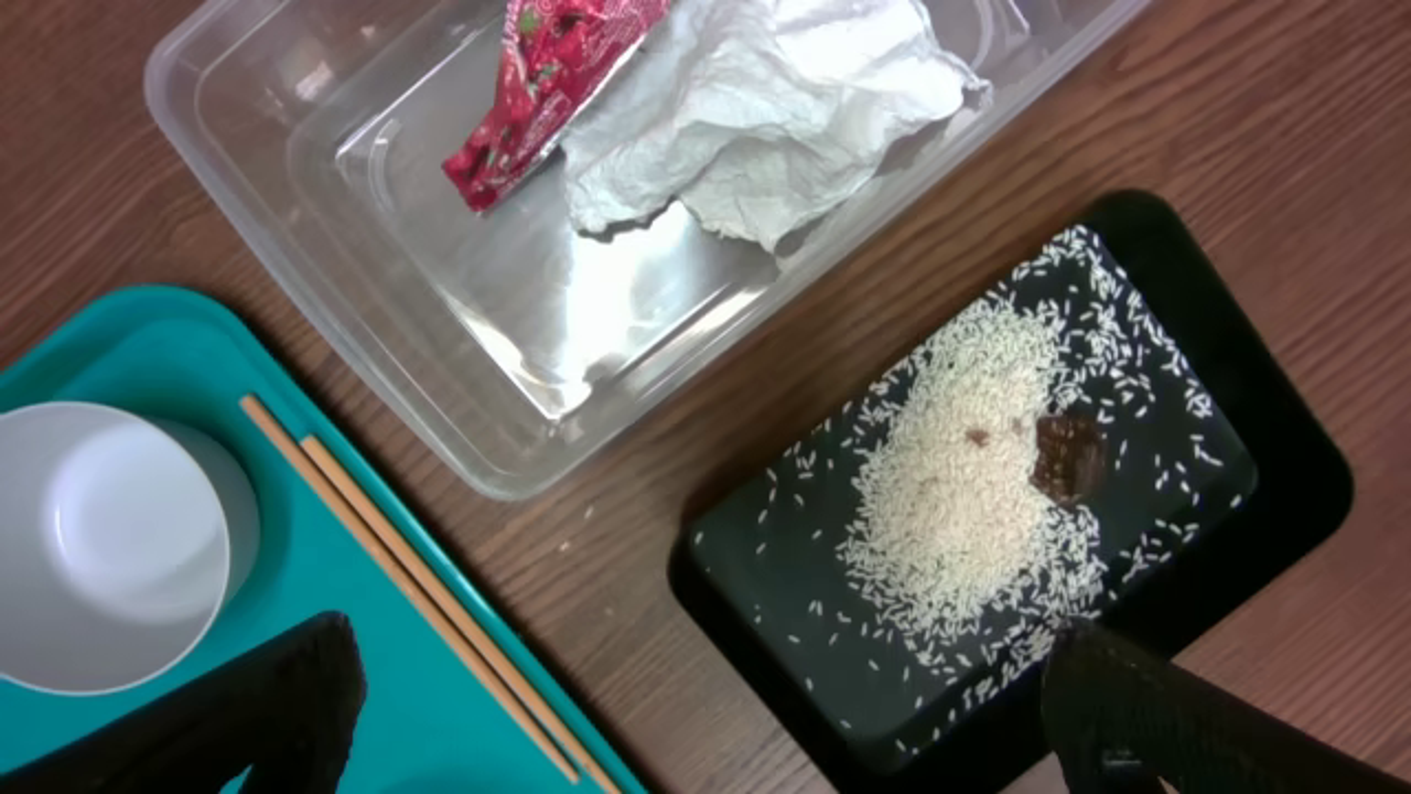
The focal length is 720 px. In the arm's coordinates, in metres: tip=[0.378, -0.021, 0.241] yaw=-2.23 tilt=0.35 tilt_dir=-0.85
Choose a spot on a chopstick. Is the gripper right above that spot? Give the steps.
Chopstick: pixel (256, 411)
Going straight down, the gripper lands at: (665, 422)
Offset right in the picture: about -0.187 m
Offset up in the picture: about 0.007 m
Picture right, in the arm's axes = (cos(yaw), sin(yaw)) = (cos(-2.23), sin(-2.23)) = (-0.612, -0.790)
Picture up, in the arm's axes = (-sin(yaw), cos(yaw)) = (0.790, -0.612)
Move = offset right * picture right + offset up * picture up = -0.187 * (-0.612, -0.790) + 0.007 * (0.790, -0.612) = (0.120, 0.143) m
Goal = tip + move = (0.378, -0.021) + (0.120, 0.143) = (0.498, 0.122) m
Distance to move = sqrt(0.120^2 + 0.143^2) = 0.187 m
Lined up (within 0.02 m)? 0.187 >= 0.02, so no
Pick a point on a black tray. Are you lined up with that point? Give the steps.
Black tray: pixel (1266, 532)
Going straight down, the gripper lands at: (665, 422)
Offset right in the picture: about 0.293 m
Offset up in the picture: about -0.052 m
Picture right, in the arm's axes = (cos(yaw), sin(yaw)) = (cos(-2.23), sin(-2.23)) = (-0.612, -0.790)
Picture up, in the arm's axes = (-sin(yaw), cos(yaw)) = (0.790, -0.612)
Move = offset right * picture right + offset up * picture up = 0.293 * (-0.612, -0.790) + (-0.052) * (0.790, -0.612) = (-0.220, -0.200) m
Goal = tip + move = (0.378, -0.021) + (-0.220, -0.200) = (0.158, -0.221) m
Distance to move = sqrt((-0.220)^2 + (-0.200)^2) = 0.297 m
Lined up (within 0.02 m)? 0.297 >= 0.02, so no
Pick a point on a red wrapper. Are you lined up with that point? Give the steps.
Red wrapper: pixel (569, 36)
Going straight down, the gripper lands at: (665, 422)
Offset right in the picture: about -0.039 m
Offset up in the picture: about 0.162 m
Picture right, in the arm's axes = (cos(yaw), sin(yaw)) = (cos(-2.23), sin(-2.23)) = (-0.612, -0.790)
Picture up, in the arm's axes = (-sin(yaw), cos(yaw)) = (0.790, -0.612)
Move = offset right * picture right + offset up * picture up = -0.039 * (-0.612, -0.790) + 0.162 * (0.790, -0.612) = (0.152, -0.068) m
Goal = tip + move = (0.378, -0.021) + (0.152, -0.068) = (0.530, -0.089) m
Distance to move = sqrt(0.152^2 + (-0.068)^2) = 0.167 m
Lined up (within 0.02 m)? 0.167 >= 0.02, so no
